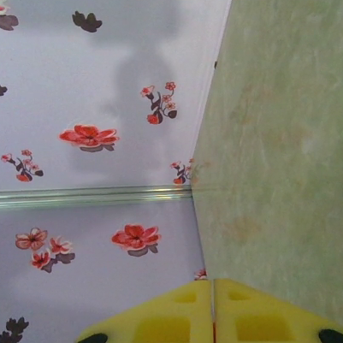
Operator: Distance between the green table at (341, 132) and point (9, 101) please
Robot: The direct distance between the green table at (341, 132) and point (9, 101) works out to 579 millimetres.
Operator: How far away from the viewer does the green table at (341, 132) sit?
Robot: In camera coordinates, the green table at (341, 132) has a depth of 256 millimetres.
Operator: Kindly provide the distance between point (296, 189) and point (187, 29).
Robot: The actual distance between point (296, 189) and point (187, 29) is close to 340 millimetres.
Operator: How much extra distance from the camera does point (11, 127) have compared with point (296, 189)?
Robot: From the viewpoint, point (11, 127) is farther than point (296, 189) by approximately 353 millimetres.
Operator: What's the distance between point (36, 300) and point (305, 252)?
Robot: Measured point to point, point (36, 300) and point (305, 252) are 627 millimetres apart.
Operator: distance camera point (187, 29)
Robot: Point (187, 29) lies at roughly 538 millimetres from the camera.
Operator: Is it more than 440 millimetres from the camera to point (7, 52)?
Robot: yes
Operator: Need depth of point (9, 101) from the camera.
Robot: Point (9, 101) has a depth from the camera of 631 millimetres.
